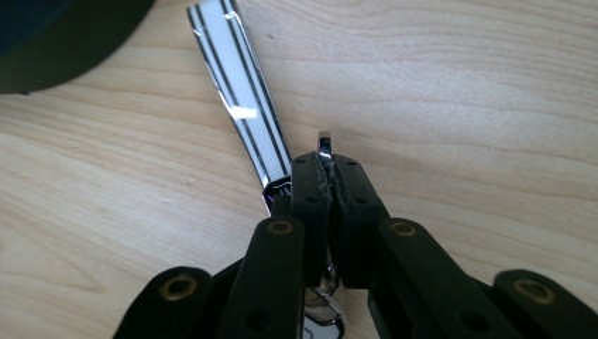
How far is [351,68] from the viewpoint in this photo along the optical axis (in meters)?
0.124

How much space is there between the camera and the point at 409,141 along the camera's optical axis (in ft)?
0.402

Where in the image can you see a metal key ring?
[325,144]

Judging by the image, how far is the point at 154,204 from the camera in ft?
0.422

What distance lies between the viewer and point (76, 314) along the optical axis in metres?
0.131

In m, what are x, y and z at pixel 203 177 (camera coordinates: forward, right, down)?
(0.127, -0.039, 0.003)

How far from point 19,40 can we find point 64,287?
9.9 cm

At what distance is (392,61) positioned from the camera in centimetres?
12.3

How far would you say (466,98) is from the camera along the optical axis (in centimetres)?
12.1

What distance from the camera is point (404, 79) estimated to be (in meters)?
0.123

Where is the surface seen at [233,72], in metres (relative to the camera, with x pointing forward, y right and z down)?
(0.098, -0.021, -0.031)

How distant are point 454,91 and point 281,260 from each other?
10.1 cm

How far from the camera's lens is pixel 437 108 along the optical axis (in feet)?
0.400

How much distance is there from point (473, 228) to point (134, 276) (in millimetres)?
141

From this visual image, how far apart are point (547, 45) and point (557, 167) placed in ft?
0.156
